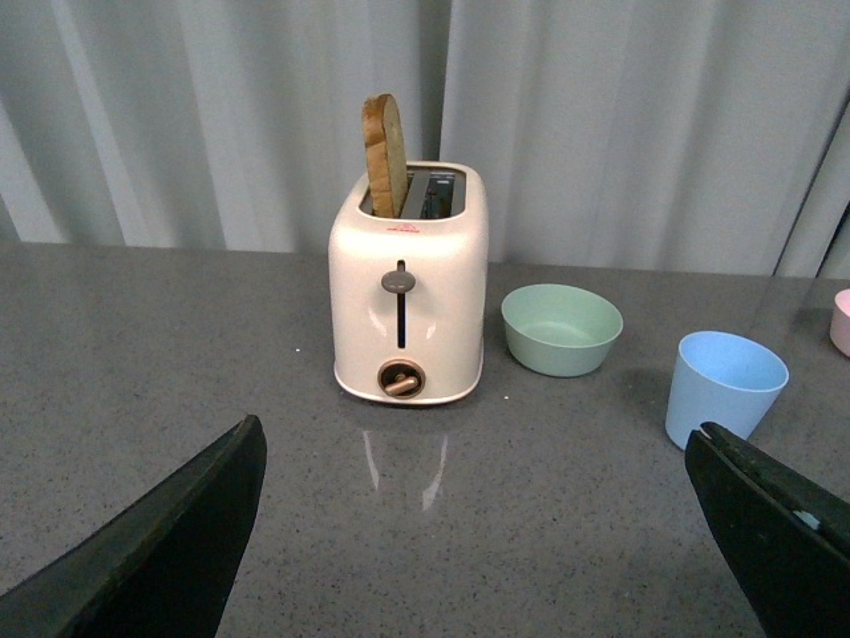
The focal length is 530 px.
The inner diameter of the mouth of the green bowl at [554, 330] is 5in.
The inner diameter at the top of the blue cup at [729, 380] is 3in.
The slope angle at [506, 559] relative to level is 0°.
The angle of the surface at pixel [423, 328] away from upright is 1°.
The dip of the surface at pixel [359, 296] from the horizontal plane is 90°.
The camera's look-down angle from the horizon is 31°.
